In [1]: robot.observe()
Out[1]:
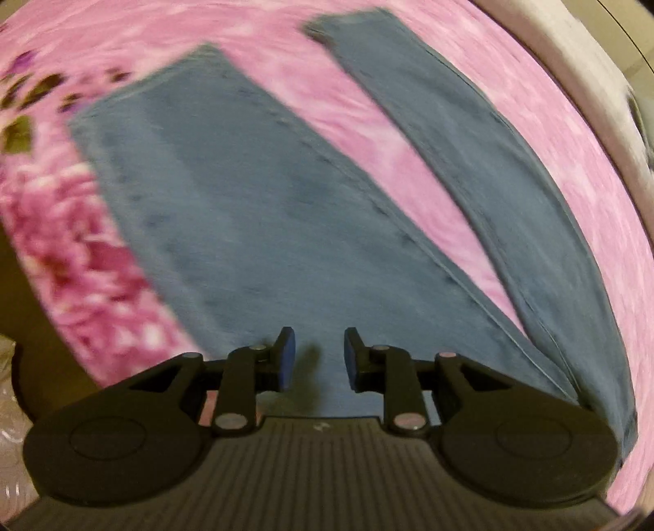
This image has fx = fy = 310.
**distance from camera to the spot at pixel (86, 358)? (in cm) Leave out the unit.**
15.6

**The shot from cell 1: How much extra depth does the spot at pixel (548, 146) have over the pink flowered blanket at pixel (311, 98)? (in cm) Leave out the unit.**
8.7

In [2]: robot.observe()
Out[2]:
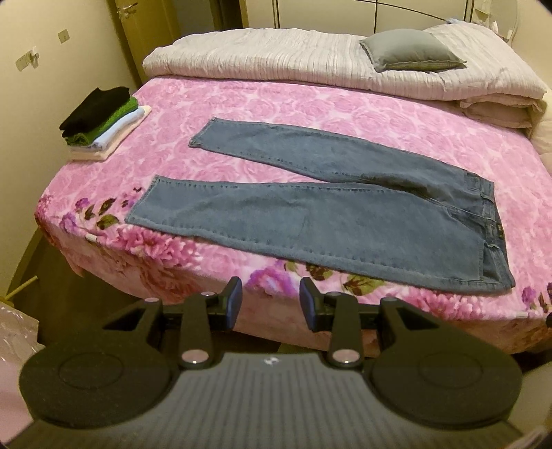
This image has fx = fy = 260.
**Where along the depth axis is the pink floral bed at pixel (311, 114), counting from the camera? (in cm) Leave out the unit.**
76.8

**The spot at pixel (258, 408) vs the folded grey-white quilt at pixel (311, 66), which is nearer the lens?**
spot at pixel (258, 408)

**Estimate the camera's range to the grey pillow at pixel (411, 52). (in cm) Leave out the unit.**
73.7

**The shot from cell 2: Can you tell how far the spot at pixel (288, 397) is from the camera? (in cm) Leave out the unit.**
4.8

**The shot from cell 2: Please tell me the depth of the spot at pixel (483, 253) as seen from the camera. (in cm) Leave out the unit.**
42.1

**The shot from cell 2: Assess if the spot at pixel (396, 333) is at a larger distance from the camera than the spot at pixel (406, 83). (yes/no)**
No.

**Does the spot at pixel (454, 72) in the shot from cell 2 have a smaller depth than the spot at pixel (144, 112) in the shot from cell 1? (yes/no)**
No.

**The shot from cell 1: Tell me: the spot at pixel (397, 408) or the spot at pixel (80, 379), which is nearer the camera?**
spot at pixel (397, 408)

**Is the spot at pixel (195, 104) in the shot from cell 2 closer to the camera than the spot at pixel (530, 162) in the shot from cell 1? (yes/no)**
No.

